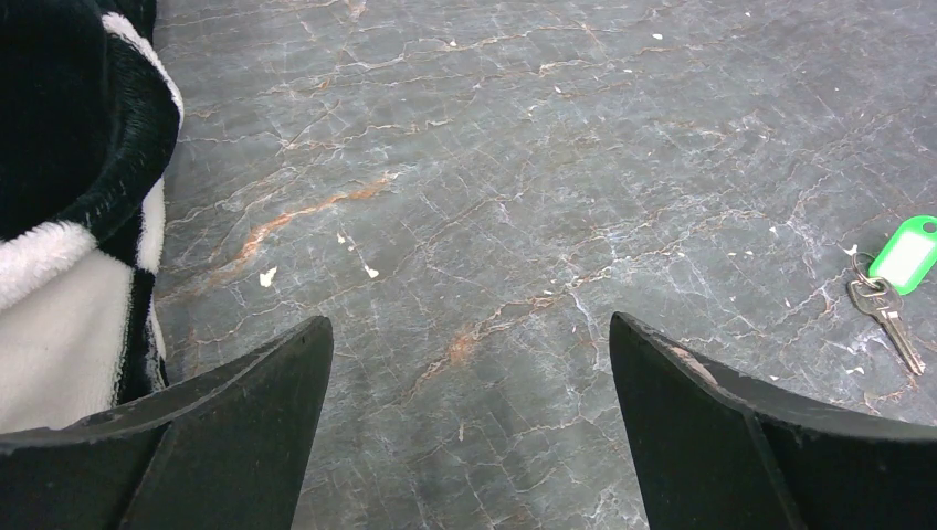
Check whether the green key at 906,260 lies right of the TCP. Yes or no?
yes

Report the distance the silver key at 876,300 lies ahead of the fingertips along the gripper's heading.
~62 mm

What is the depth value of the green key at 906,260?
~249 mm

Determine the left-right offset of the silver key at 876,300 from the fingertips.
right 213 mm

